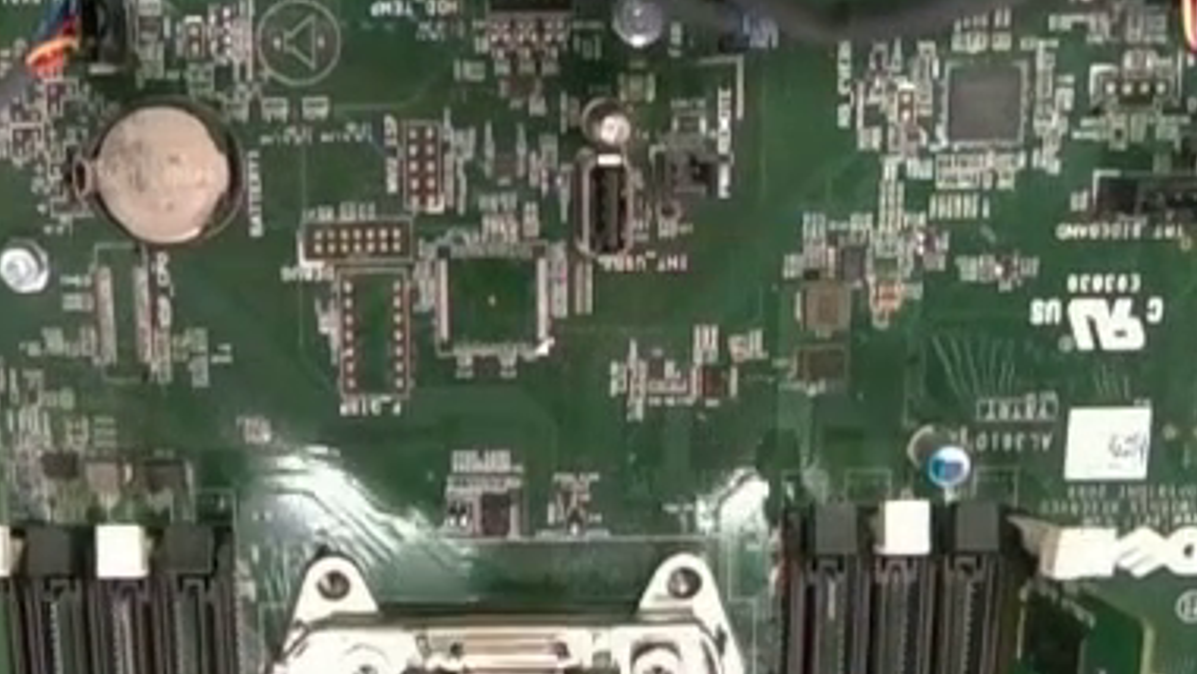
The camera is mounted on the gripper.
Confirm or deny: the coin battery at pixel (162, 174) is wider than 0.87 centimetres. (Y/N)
Y.
